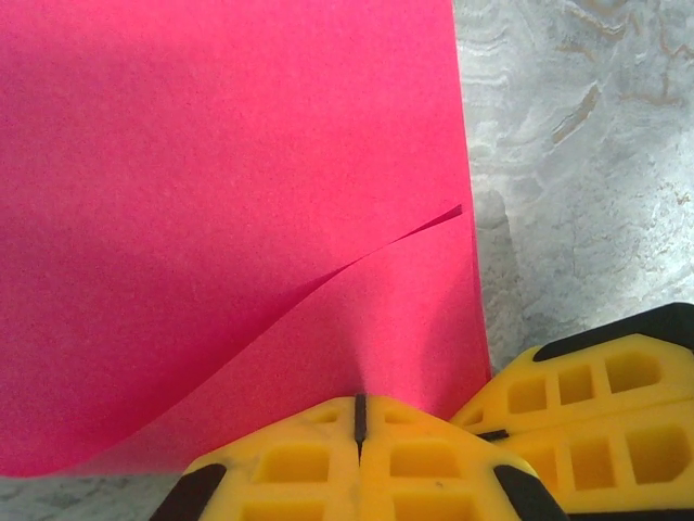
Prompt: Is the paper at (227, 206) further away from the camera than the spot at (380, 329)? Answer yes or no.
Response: No.

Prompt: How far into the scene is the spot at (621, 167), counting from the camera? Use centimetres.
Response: Approximately 13.8 cm.

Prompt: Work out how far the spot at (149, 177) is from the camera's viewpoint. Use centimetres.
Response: Approximately 6.1 cm.

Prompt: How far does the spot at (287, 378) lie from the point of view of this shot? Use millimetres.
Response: Approximately 81 mm.

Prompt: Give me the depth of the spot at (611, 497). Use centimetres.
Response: Approximately 7.5 cm.

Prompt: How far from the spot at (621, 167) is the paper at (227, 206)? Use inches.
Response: Approximately 5.2 in.

